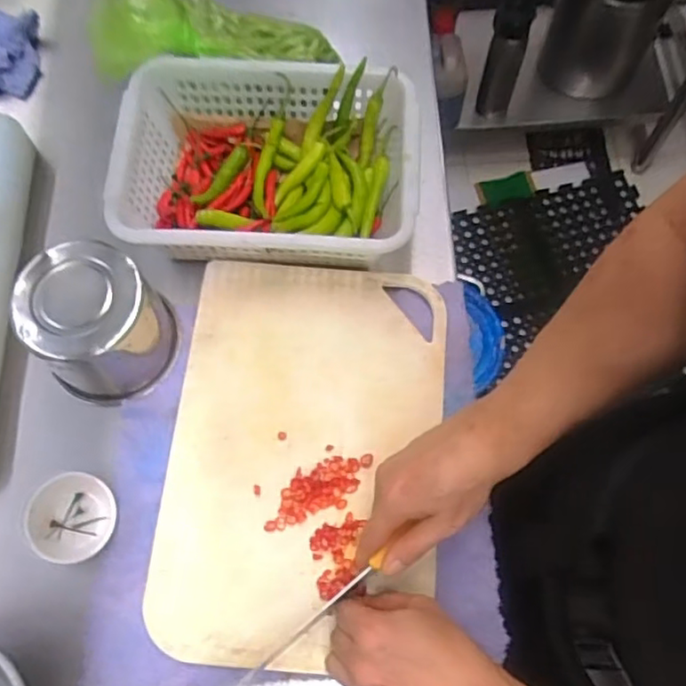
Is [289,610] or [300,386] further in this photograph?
[300,386]

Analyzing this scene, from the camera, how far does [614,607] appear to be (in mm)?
334

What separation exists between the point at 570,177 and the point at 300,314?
1.316 meters

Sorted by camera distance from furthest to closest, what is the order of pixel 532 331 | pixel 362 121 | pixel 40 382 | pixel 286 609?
pixel 532 331, pixel 362 121, pixel 40 382, pixel 286 609

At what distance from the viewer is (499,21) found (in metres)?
1.289

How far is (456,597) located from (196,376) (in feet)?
0.958

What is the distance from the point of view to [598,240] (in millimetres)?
1584

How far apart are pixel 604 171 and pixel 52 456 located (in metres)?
1.560

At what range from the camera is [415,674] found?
38.1cm

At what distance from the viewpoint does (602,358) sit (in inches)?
15.17

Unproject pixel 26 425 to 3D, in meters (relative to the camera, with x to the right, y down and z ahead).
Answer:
(-0.274, 0.072, 0.533)

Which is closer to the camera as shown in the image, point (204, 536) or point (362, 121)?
point (204, 536)

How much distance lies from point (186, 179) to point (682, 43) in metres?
1.785

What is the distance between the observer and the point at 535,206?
1612mm

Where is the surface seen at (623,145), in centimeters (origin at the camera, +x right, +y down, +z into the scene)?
(67.6, -46.9, 156.5)

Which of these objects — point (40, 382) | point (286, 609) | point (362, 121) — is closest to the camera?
point (286, 609)

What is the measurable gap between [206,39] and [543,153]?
1.246 meters

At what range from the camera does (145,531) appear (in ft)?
1.663

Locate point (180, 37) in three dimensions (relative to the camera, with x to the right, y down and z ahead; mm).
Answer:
(-151, -280, 610)

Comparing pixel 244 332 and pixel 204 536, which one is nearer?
pixel 204 536

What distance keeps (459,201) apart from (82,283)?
4.307 feet

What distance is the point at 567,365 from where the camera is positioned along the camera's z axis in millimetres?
397

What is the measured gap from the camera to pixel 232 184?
0.602m
